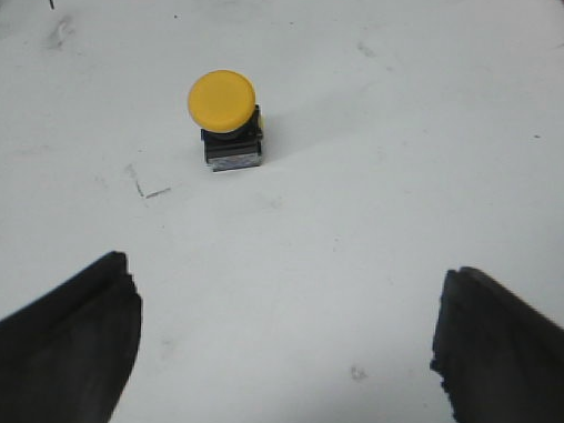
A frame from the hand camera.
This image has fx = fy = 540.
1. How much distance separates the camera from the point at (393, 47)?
0.391 meters, roughly.
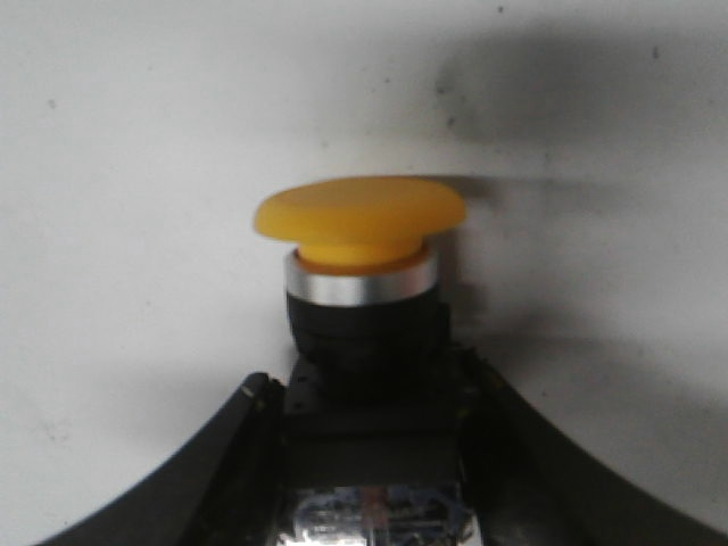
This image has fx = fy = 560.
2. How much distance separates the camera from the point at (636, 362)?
0.122 meters, roughly.
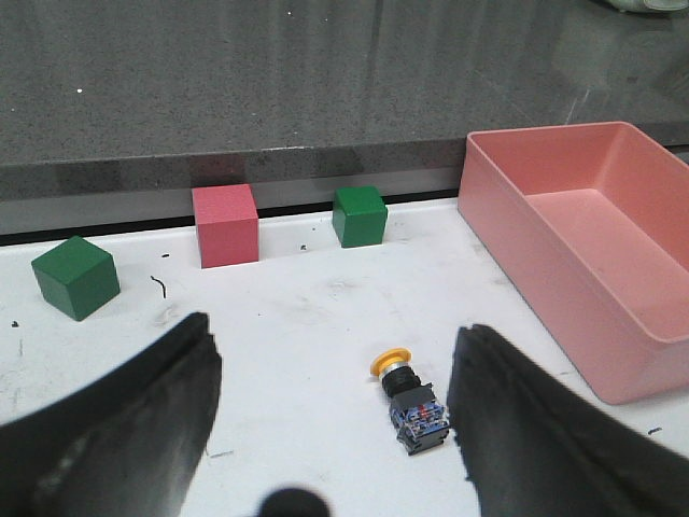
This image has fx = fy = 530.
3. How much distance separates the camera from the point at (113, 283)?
0.498 meters, roughly.
